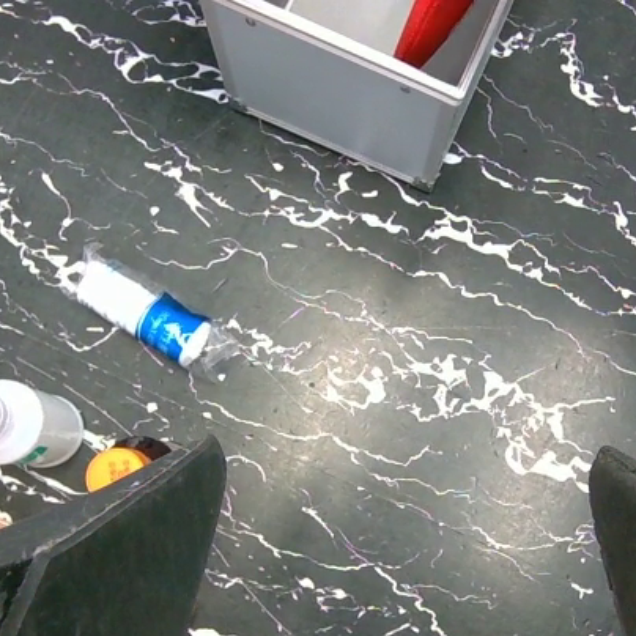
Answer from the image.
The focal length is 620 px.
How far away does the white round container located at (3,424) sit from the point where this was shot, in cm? ~31.4 cm
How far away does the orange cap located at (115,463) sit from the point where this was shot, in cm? ~30.5 cm
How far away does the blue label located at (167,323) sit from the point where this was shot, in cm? ~38.5 cm
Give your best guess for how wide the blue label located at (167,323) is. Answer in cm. ~3.1 cm
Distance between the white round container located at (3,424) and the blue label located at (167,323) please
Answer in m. ~0.108 m
